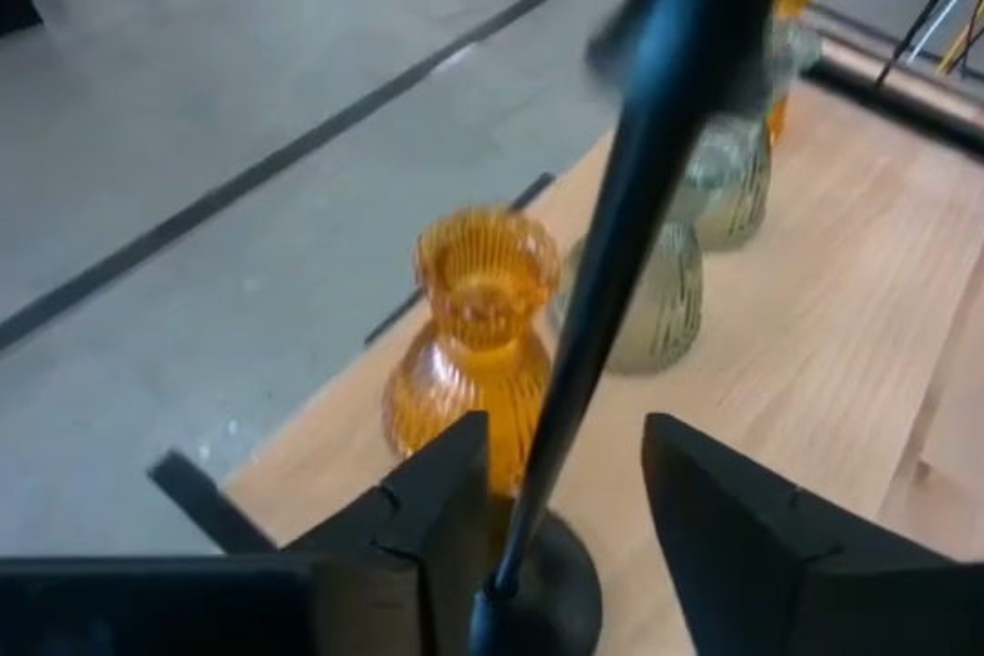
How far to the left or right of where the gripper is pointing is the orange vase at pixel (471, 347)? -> The sideways correction needed to align the end effector with the orange vase at pixel (471, 347) is 0.024 m to the left.
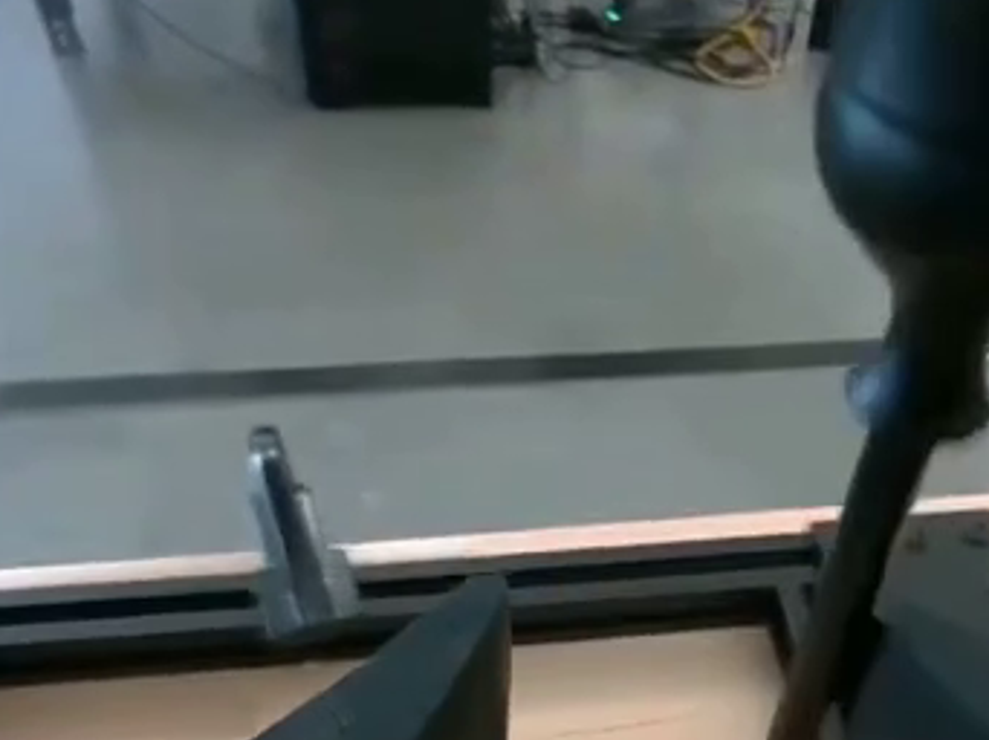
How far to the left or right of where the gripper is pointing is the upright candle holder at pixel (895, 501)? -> The sideways correction needed to align the end effector with the upright candle holder at pixel (895, 501) is 0.017 m to the right.
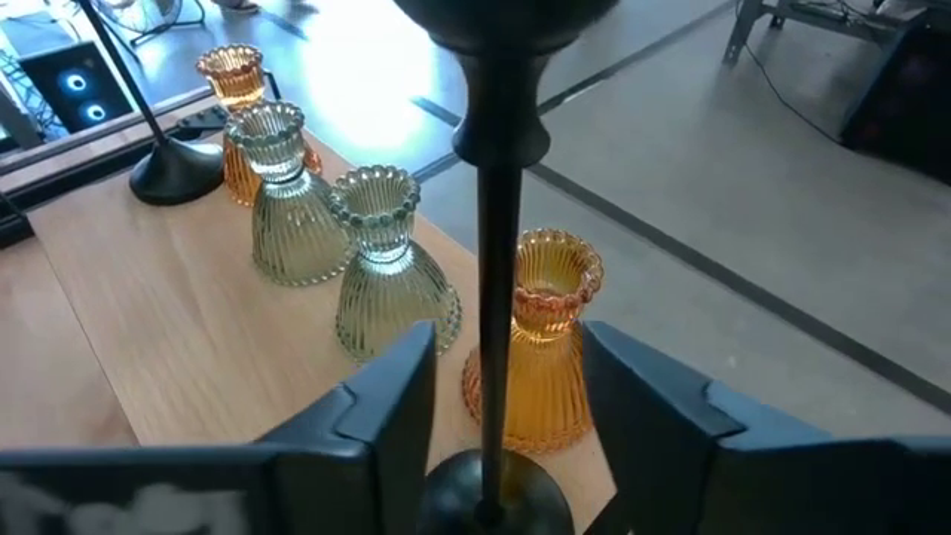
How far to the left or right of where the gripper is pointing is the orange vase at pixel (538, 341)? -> The sideways correction needed to align the end effector with the orange vase at pixel (538, 341) is 0.015 m to the right.
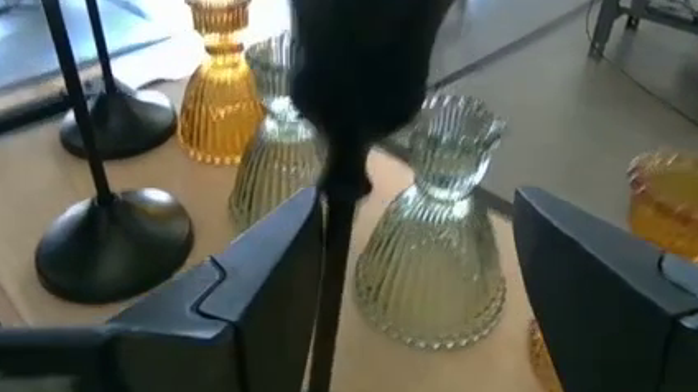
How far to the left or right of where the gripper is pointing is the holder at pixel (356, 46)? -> The sideways correction needed to align the end effector with the holder at pixel (356, 46) is 0.014 m to the left.
